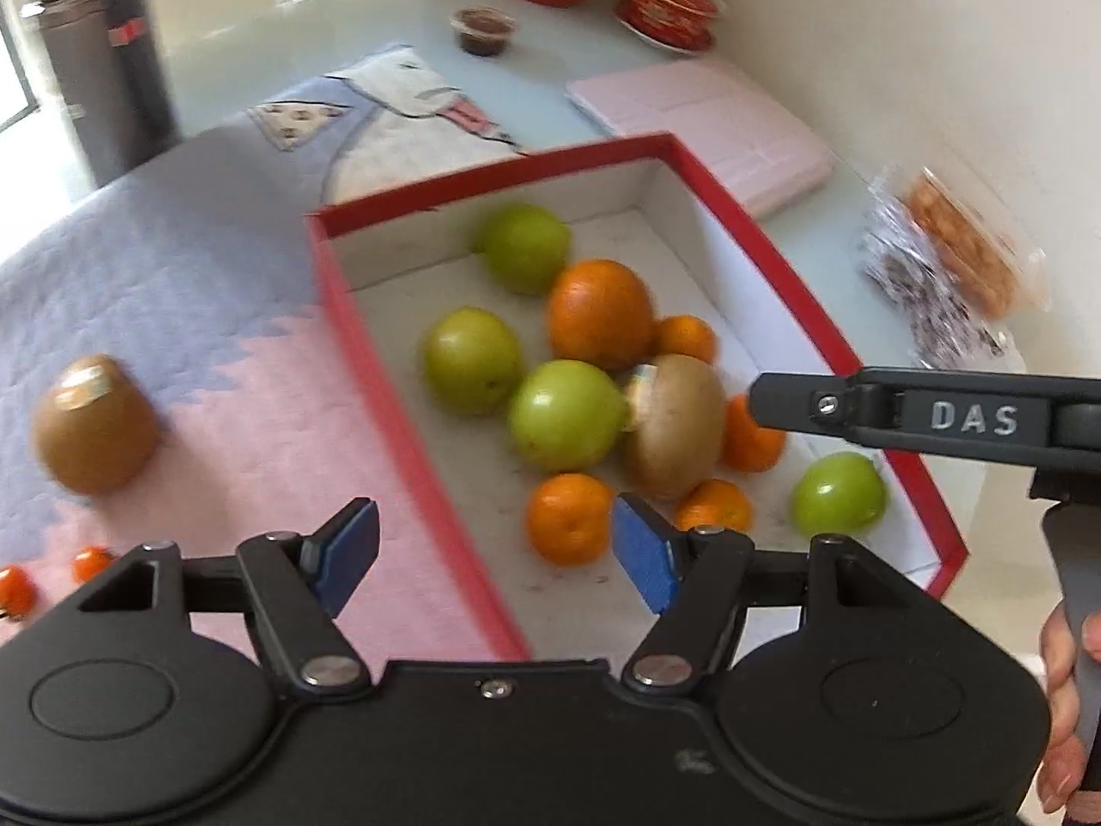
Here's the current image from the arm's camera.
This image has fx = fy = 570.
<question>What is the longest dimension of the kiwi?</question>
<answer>~6.7 centimeters</answer>
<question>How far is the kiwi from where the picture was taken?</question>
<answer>~23.9 centimeters</answer>
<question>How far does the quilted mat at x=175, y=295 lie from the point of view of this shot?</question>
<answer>~27.4 centimeters</answer>
